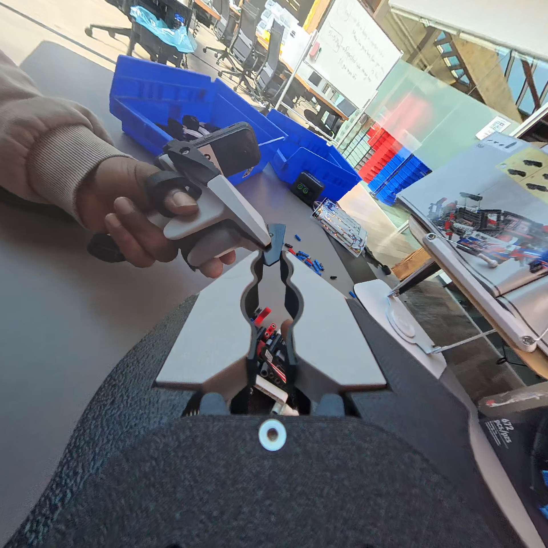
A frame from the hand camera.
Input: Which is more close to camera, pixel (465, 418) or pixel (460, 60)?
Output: pixel (465, 418)
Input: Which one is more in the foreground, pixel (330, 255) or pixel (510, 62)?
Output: pixel (330, 255)
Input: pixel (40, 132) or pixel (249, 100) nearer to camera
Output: pixel (40, 132)
